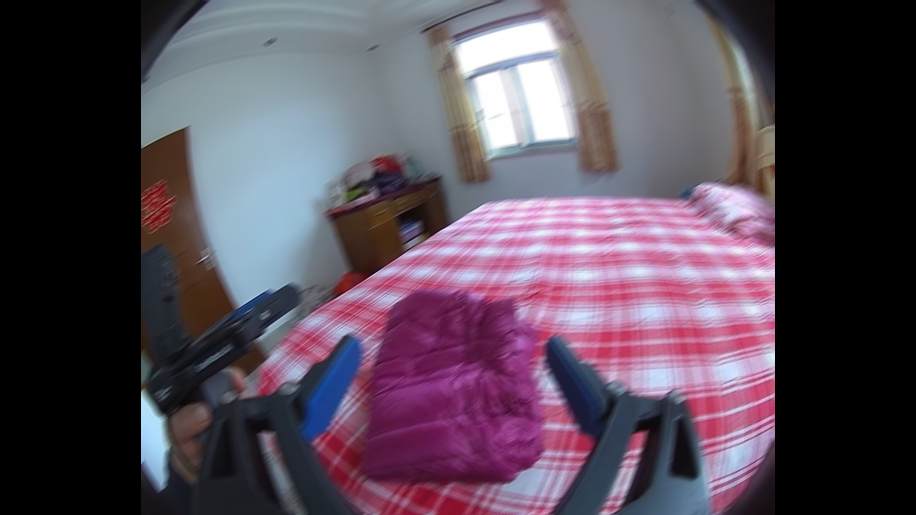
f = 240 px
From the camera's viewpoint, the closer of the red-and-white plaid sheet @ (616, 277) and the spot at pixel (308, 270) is the red-and-white plaid sheet @ (616, 277).
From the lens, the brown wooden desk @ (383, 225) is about 1.93 m away.
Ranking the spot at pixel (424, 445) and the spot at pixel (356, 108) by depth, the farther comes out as the spot at pixel (356, 108).
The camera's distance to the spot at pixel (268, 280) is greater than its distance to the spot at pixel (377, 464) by 1.38 m.
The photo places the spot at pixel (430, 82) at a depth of 2.08 m.
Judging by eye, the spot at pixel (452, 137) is 2.23 m from the camera.
